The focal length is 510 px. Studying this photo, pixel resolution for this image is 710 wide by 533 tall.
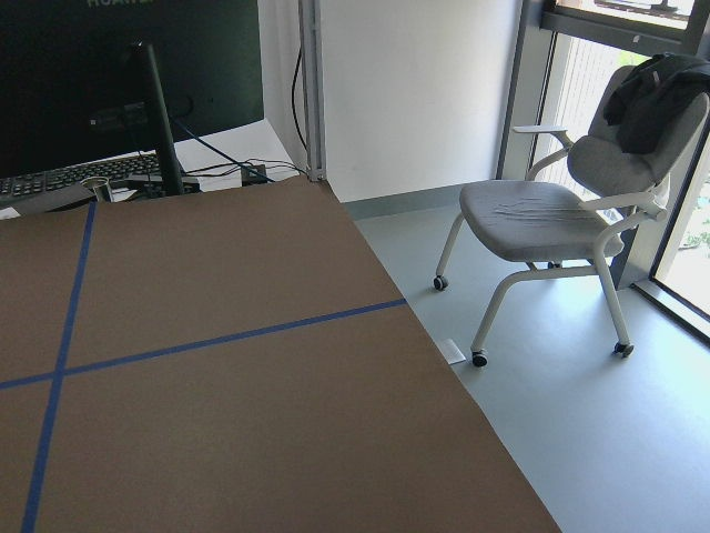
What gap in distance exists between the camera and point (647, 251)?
207.0 centimetres

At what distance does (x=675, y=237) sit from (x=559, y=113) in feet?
2.87

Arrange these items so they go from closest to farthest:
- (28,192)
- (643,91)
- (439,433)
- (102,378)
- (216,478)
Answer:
(216,478), (439,433), (102,378), (28,192), (643,91)

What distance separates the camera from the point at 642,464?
144.0 cm

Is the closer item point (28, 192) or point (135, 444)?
point (135, 444)

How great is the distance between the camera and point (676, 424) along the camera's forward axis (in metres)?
1.56

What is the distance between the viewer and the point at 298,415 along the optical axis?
50.3cm

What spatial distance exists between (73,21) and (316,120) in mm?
415

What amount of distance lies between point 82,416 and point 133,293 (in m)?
0.20

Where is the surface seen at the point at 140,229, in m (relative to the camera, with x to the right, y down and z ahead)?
(-0.335, -0.055, 0.798)

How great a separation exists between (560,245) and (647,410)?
0.59 m

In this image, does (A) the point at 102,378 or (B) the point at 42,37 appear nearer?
(A) the point at 102,378

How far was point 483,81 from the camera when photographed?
246.9 centimetres

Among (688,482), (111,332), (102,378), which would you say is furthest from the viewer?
(688,482)

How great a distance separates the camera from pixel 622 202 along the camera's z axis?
1.50 metres

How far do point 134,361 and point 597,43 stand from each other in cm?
228.7

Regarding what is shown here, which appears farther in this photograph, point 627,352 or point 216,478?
point 627,352

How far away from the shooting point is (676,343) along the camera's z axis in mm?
1863

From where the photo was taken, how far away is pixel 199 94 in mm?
1012

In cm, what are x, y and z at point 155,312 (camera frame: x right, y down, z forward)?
(-24.6, 5.9, 63.2)

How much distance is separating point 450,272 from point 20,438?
1905mm

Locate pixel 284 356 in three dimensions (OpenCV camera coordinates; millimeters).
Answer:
(-79, 103, 569)

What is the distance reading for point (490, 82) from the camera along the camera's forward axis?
248.3 centimetres
